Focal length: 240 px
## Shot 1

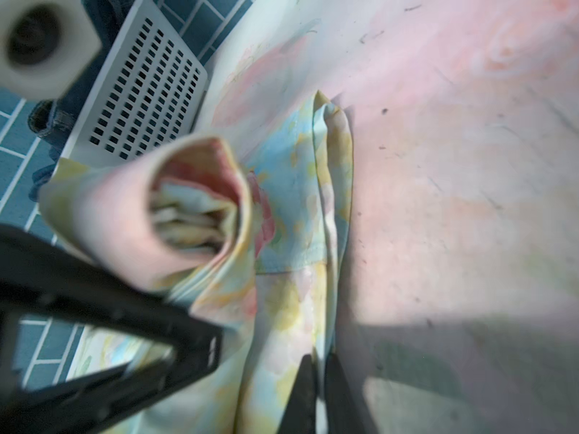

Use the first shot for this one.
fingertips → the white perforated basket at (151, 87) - 14.3 in.
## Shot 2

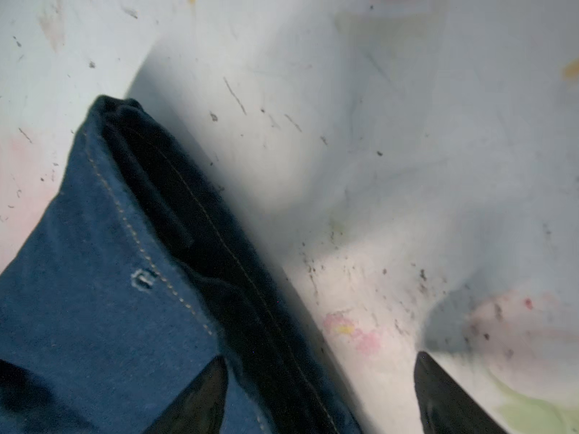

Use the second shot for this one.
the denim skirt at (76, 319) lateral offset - 5.4 in to the left.
